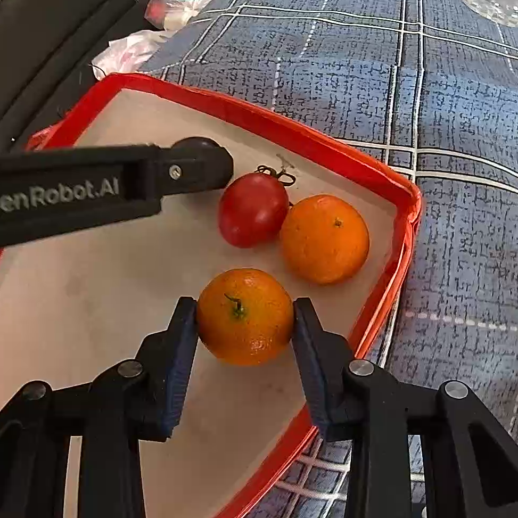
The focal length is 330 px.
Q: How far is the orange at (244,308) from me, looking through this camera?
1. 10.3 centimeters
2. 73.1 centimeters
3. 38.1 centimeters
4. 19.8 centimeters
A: 1.
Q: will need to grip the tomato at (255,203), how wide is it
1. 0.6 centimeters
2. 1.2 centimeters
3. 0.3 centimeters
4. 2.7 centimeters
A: 4.
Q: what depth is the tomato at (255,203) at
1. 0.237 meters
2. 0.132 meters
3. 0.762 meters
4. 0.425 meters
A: 2.
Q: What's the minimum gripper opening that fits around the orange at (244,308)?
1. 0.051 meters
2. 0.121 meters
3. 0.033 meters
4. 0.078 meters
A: 3.
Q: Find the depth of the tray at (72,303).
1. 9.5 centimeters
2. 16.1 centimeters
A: 2.
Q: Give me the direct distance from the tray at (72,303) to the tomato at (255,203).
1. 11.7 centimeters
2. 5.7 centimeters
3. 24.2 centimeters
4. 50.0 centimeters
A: 1.
